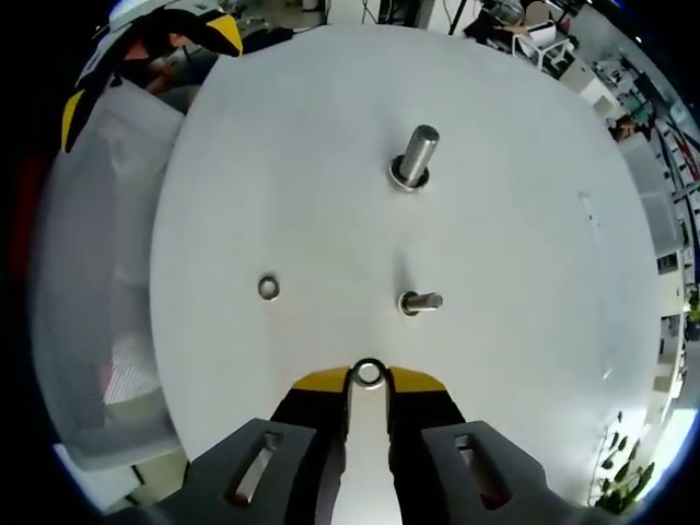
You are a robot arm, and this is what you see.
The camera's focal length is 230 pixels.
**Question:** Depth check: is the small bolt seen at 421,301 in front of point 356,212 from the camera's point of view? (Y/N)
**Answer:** Y

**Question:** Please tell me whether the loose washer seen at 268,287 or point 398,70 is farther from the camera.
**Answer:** Point 398,70

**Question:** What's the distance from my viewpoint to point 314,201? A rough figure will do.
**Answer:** 0.19 m

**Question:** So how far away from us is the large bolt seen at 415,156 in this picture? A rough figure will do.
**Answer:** 0.15 m

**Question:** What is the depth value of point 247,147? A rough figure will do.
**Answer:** 0.20 m

